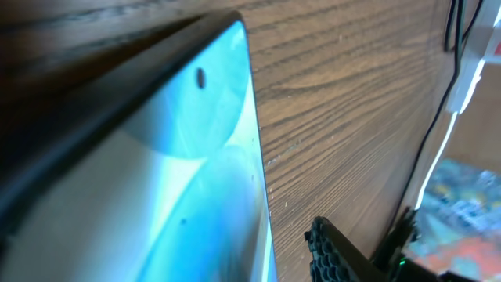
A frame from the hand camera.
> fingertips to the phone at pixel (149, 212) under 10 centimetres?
yep
